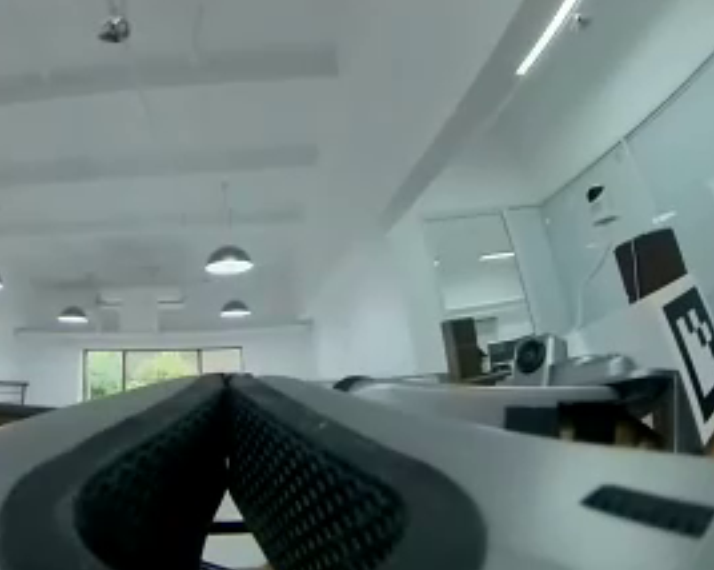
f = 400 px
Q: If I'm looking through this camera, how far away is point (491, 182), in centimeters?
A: 463.4 cm.
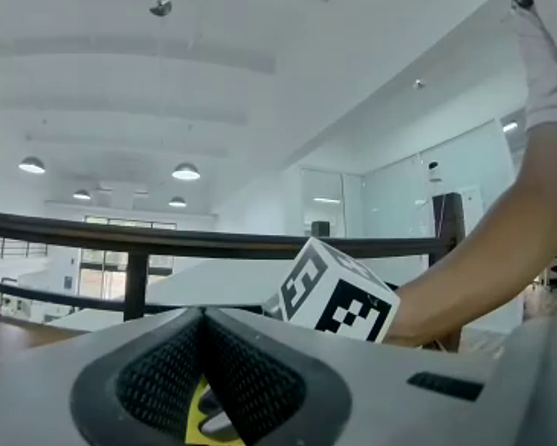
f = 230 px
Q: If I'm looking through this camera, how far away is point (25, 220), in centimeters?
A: 39.5 cm.
